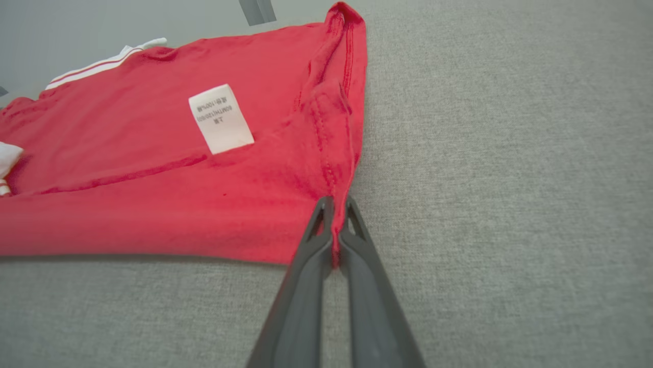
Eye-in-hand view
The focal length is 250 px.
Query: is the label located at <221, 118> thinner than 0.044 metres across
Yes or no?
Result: yes
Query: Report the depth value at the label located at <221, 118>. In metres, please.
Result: 0.134 metres
